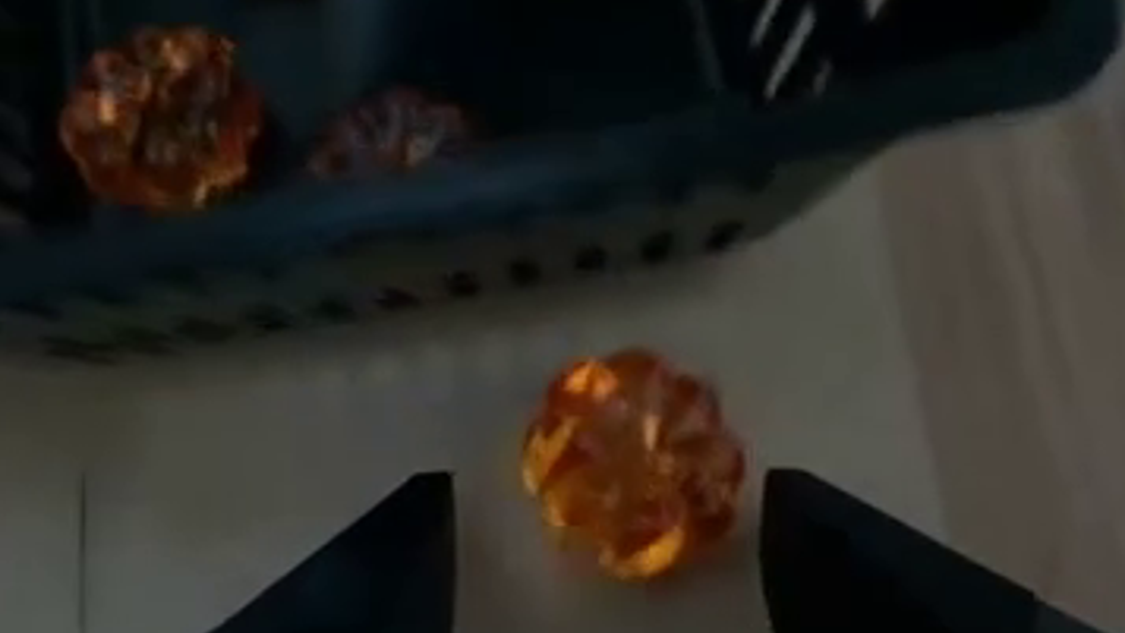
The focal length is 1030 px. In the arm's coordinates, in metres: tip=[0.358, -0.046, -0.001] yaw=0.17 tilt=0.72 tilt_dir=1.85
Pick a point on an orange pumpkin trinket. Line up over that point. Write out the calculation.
Orange pumpkin trinket: pixel (631, 455)
Spot straight below the gripper: (604, 518)
Gap right in the image ≈ 0.003 m
Gap up in the image ≈ 0.006 m
Image right, in the arm's axes = (cos(yaw), sin(yaw)) = (cos(0.17), sin(0.17)) = (0.986, 0.169)
Image up, in the arm's axes = (-sin(yaw), cos(yaw)) = (-0.169, 0.986)
Move = gap right · image right + gap up · image up = 0.003 · (0.986, 0.169) + 0.006 · (-0.169, 0.986) = (0.002, 0.006) m
Goal = tip + move = (0.358, -0.046) + (0.002, 0.006) = (0.360, -0.040) m
Distance to move = √(0.002² + 0.006²) = 0.006 m
Lined up before the move (within 0.02 m)? 0.006 < 0.02, so yes
